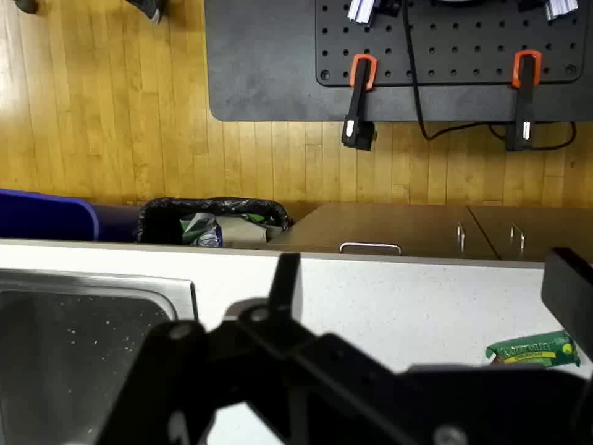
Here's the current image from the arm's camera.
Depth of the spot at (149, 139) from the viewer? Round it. 170 cm
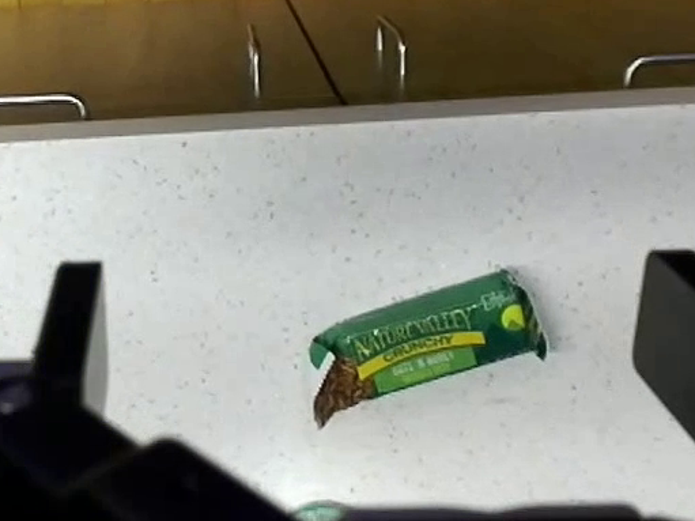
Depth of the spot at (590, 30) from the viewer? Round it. 84 cm
